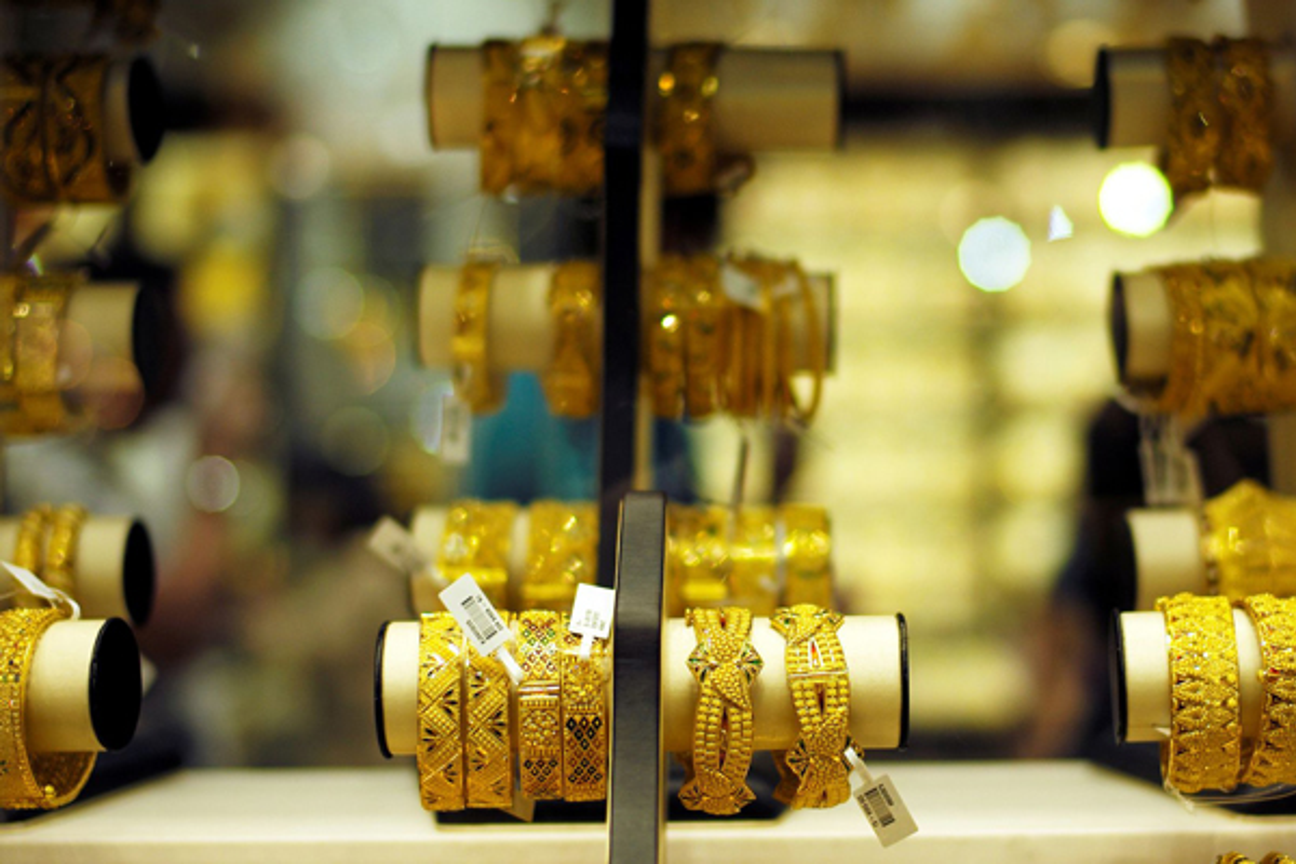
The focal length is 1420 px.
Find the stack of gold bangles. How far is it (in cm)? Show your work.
Location: (1219, 694)
Edge pixels: (1234, 787), (1258, 595)
Span in the image = √((1258 - 1234)² + (787 - 595)²) = 193 px
Physical span ≈ 6.4 cm
Depth = focal length × physical span / span in the image = 1420 × 6.4 / 193 = 47.1 cm
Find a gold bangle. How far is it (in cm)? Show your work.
Location: (722, 711)
Edge pixels: (718, 815), (726, 608)
Span in the image = √((726 - 718)² + (815 - 608)²) = 207 px
Physical span ≈ 6.7 cm
Depth = focal length × physical span / span in the image = 1420 × 6.7 / 207 = 46.0 cm
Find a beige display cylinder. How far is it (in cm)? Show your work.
Location: (683, 690)
Edge pixels: (385, 690), (899, 681)
Span in the image = √((899 - 385)² + (690 - 681)²) = 514 px
Physical span ≈ 17.3 cm
Depth = focal length × physical span / span in the image = 1420 × 17.3 / 514 = 47.8 cm
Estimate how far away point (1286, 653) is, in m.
0.47
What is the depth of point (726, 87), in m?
0.58
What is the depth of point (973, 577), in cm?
64.5
